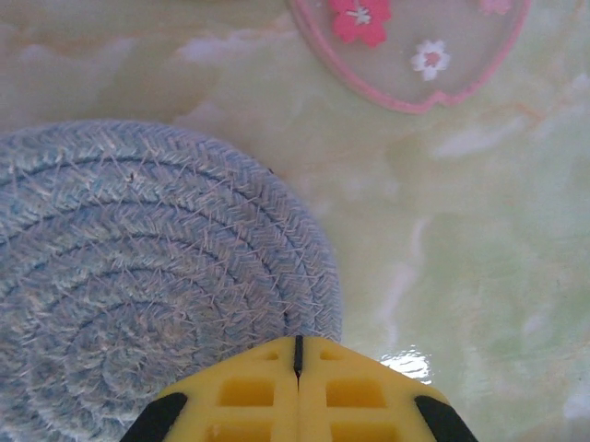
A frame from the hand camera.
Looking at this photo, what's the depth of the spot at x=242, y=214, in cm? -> ~8.9 cm
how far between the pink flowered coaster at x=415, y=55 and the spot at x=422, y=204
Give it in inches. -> ~1.5 in
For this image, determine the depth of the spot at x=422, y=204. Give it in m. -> ~0.102 m
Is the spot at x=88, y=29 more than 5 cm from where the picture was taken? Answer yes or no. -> Yes
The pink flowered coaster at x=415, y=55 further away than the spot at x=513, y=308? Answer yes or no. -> No
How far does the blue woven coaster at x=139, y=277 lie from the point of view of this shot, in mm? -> ~87 mm
